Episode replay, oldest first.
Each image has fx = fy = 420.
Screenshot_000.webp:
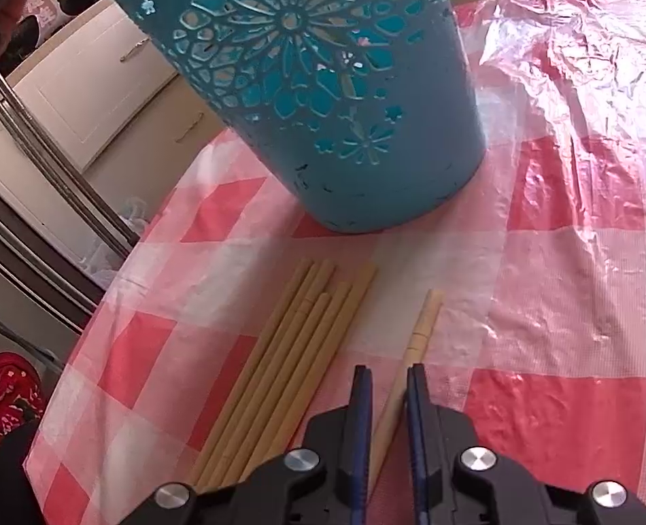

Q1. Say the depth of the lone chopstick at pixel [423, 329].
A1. ~0.14 m

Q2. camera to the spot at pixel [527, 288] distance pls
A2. ~0.13 m

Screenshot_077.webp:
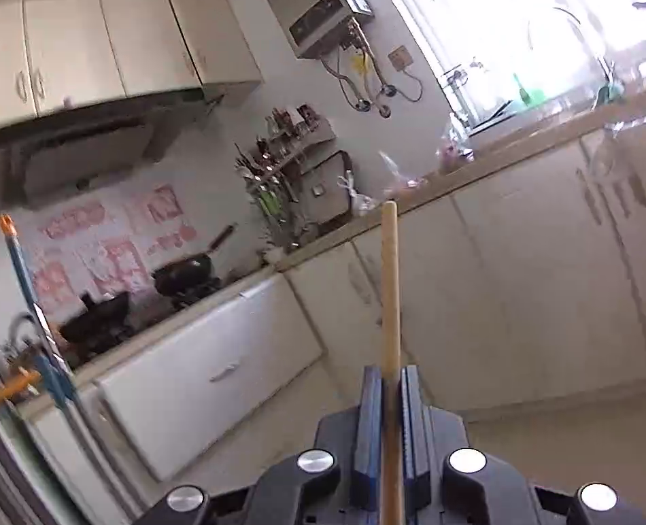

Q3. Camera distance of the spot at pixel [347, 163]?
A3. ~1.81 m

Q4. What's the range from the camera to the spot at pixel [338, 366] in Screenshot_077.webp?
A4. ~1.52 m

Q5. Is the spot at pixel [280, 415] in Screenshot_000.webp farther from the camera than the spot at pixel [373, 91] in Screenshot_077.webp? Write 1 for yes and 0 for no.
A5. 0

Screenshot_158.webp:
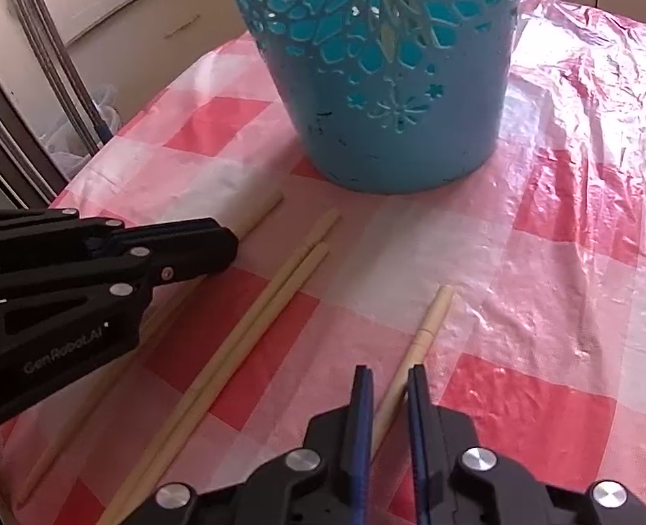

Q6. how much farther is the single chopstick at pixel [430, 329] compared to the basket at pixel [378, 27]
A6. ~0.02 m

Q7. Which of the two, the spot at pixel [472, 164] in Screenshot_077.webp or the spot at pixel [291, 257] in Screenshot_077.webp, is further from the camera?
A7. the spot at pixel [291, 257] in Screenshot_077.webp

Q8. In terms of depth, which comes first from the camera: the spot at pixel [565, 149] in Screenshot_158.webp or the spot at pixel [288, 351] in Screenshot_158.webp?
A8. the spot at pixel [288, 351] in Screenshot_158.webp

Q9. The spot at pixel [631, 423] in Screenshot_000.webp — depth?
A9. ~0.08 m

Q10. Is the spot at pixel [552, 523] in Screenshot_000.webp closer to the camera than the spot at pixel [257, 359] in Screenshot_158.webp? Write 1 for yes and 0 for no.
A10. 1

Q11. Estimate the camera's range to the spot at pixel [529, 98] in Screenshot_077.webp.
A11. ~1.31 m

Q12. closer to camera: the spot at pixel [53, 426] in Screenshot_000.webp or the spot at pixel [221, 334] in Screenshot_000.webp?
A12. the spot at pixel [221, 334] in Screenshot_000.webp

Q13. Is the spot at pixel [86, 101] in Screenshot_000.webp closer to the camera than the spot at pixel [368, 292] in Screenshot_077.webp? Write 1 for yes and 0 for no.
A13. 1

